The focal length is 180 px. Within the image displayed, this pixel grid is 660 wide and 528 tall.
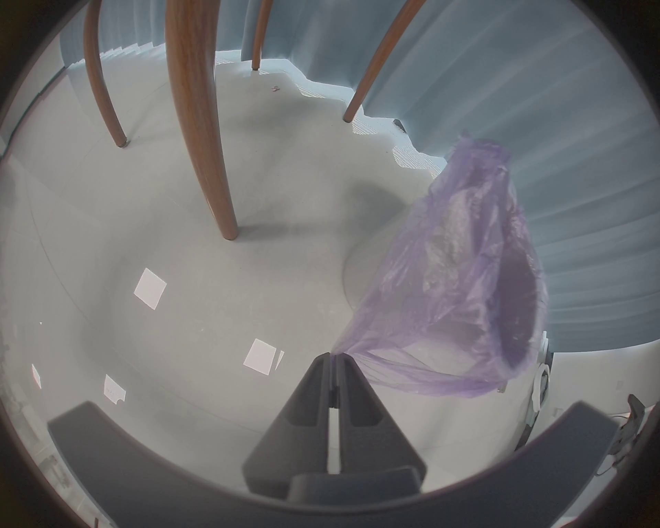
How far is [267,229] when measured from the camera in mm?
291

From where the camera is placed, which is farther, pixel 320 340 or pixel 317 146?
pixel 317 146

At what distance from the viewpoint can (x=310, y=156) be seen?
0.346 meters

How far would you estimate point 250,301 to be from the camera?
0.269 metres

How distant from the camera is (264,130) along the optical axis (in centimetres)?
32.0

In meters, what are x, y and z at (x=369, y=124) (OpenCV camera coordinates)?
(0.115, -0.412, 0.434)

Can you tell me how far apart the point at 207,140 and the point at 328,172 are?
28.7 cm

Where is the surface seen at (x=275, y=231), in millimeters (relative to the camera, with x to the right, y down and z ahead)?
(-93, -57, 295)

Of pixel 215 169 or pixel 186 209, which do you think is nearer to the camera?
pixel 215 169

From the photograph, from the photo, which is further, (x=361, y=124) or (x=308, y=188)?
(x=361, y=124)

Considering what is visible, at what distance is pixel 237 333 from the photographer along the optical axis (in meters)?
0.262

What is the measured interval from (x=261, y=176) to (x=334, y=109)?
0.325m

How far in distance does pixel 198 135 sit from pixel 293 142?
0.303 metres

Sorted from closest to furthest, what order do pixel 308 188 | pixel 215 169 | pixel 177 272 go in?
1. pixel 215 169
2. pixel 177 272
3. pixel 308 188

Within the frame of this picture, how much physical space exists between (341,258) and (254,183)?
216 mm

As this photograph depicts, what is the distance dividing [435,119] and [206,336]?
71.3 cm

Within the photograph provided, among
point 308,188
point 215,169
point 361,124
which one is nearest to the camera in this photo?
point 215,169

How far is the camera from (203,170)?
124 millimetres

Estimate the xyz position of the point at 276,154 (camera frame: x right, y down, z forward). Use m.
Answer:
(-0.109, -0.225, 0.321)

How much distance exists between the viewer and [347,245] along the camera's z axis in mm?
337

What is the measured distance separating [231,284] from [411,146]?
0.639 m

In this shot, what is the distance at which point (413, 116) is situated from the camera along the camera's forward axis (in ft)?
1.234

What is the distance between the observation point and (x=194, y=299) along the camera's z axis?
0.241 meters
